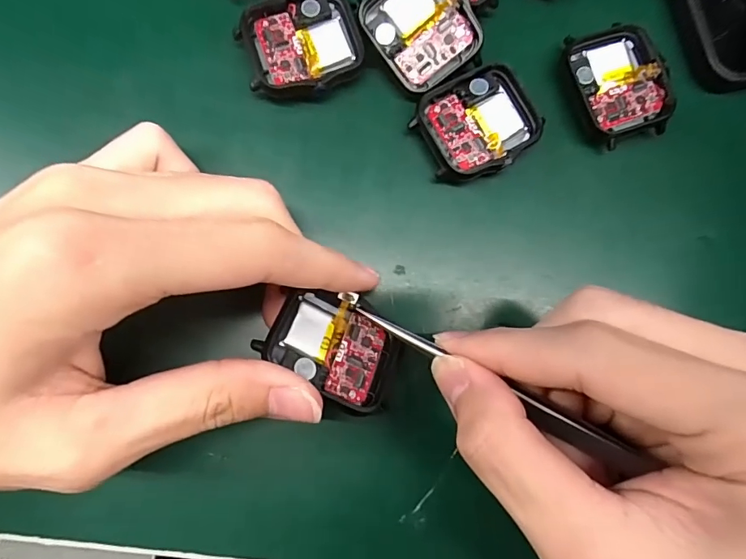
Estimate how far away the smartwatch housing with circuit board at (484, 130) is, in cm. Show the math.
Edges: (435, 175), (542, 117)
Actual size ≈ 4.8 cm
Apparent size = √((542 - 435)² + (175 - 117)²) = 122 px
Focal length ≈ 460 px
Depth = focal length × actual size / apparent size = 460 × 4.8 / 122 = 18.1 cm
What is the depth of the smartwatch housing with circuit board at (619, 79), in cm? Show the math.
Edges: (619, 23), (655, 134)
Actual size ≈ 4.8 cm
Apparent size = √((655 - 619)² + (134 - 23)²) = 117 px
Depth = focal length × actual size / apparent size = 460 × 4.8 / 117 = 18.9 cm
